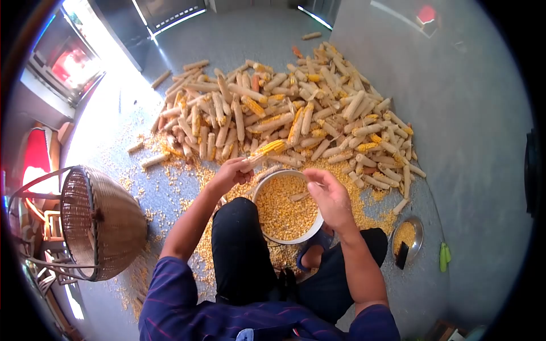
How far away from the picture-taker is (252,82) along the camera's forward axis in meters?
0.77

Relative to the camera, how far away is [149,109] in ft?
3.02

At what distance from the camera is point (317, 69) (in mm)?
930

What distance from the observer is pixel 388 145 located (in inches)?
27.29

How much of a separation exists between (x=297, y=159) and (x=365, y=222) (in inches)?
19.52

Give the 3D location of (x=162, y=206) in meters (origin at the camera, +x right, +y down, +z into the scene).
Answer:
(-0.582, 0.183, 0.793)

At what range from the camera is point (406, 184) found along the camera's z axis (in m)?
0.80

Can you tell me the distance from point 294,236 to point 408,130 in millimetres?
931

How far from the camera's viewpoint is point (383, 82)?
2.795 feet

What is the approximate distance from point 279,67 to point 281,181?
78.9 centimetres

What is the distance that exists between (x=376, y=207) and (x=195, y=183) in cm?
97.3

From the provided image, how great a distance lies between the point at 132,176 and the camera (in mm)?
816

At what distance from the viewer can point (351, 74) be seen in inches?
37.72

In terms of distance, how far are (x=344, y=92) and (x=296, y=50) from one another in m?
0.52

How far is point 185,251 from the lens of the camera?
37.2cm

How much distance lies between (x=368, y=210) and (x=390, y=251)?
32.6 cm

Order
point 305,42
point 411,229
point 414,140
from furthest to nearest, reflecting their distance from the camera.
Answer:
point 305,42 → point 414,140 → point 411,229

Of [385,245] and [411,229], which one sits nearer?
[385,245]

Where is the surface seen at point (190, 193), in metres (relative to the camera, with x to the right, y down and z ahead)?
(-0.408, 0.109, 0.808)

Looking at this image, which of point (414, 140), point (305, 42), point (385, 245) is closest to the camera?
point (385, 245)

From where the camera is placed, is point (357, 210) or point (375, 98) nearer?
point (357, 210)

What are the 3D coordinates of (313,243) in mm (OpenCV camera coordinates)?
(185, 320, 721)

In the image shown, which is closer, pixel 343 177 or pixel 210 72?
pixel 343 177
